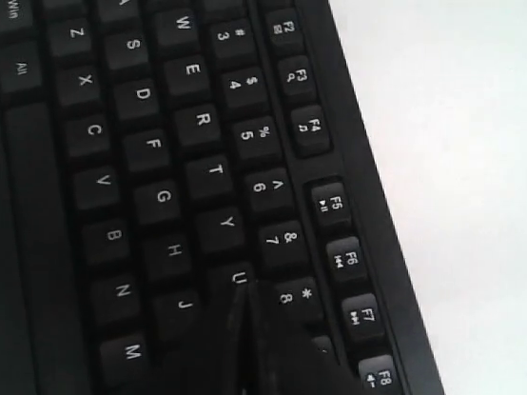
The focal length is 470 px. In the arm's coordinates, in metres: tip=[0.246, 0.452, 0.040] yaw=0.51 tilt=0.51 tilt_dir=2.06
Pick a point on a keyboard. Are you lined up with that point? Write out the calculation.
Keyboard: at (154, 144)
Going straight down, the gripper lands at: (241, 329)
Gap right in the picture ≈ -0.031 m
Gap up in the picture ≈ 0.062 m
Picture right, in the arm's axes = (cos(yaw), sin(yaw)) = (cos(0.51), sin(0.51)) = (0.873, 0.488)
Picture up, in the arm's axes = (-sin(yaw), cos(yaw)) = (-0.488, 0.873)
Move = gap right × picture right + gap up × picture up = -0.031 × (0.873, 0.488) + 0.062 × (-0.488, 0.873) = (-0.057, 0.039) m
Goal = tip + move = (0.246, 0.452) + (-0.057, 0.039) = (0.189, 0.491) m
Distance to move = √((-0.057)² + 0.039²) = 0.069 m
Lined up (within 0.02 m)? 0.069 ≥ 0.02, so no
